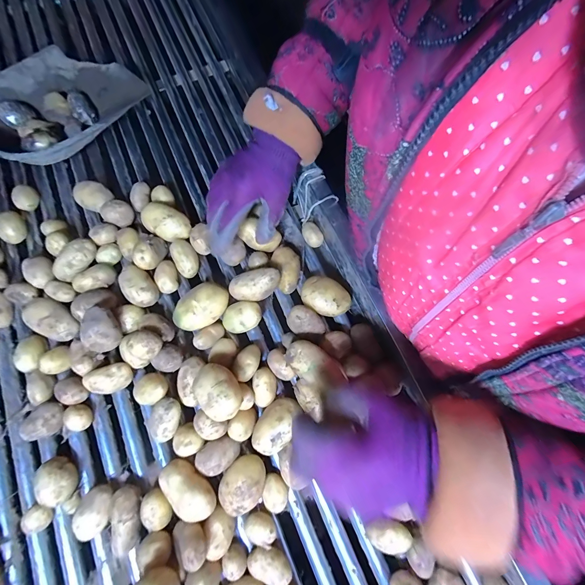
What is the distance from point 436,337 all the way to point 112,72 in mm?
621

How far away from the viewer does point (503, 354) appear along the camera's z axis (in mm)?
216

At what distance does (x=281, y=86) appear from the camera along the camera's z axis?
330mm

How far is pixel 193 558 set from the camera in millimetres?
292

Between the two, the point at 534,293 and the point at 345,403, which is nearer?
the point at 534,293

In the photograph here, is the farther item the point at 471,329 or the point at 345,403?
the point at 345,403

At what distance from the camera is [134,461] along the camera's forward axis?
1.184 feet

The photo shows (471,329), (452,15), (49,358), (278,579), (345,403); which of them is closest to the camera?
(452,15)

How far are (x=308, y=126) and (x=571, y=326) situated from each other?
11.81 inches

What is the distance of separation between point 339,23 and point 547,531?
44.7cm

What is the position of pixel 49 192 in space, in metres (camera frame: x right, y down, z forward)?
(-0.383, -0.157, 0.476)

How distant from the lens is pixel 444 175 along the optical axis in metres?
0.184

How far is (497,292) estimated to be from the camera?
186 millimetres

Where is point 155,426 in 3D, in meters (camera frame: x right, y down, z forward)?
(-0.154, 0.151, 0.341)

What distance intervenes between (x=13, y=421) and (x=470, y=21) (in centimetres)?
55.6

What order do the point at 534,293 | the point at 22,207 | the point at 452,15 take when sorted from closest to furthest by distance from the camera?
the point at 452,15, the point at 534,293, the point at 22,207

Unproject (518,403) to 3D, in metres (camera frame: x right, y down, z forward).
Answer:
(0.172, 0.084, 0.231)

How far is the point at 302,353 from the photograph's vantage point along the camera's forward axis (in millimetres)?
352

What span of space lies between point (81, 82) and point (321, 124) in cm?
44.3

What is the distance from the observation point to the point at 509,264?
172 mm

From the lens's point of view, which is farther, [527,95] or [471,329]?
[471,329]

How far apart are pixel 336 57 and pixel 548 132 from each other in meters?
0.269

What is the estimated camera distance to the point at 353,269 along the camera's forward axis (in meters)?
0.396
